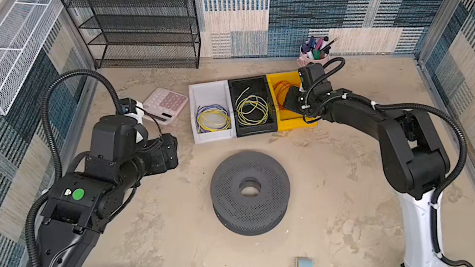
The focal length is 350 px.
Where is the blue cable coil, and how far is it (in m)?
(217, 118), 1.016 m
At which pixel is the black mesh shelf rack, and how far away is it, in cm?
(141, 16), 112.5 cm
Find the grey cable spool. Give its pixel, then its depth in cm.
(246, 216), 80.9 cm
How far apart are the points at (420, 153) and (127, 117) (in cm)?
49.3
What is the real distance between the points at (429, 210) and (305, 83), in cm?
38.9
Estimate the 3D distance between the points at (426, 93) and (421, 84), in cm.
3.7
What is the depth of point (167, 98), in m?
1.110
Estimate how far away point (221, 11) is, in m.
1.131
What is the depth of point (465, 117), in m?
1.059
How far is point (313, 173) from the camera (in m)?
0.953
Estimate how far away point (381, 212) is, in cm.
88.3
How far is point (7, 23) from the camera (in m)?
0.793
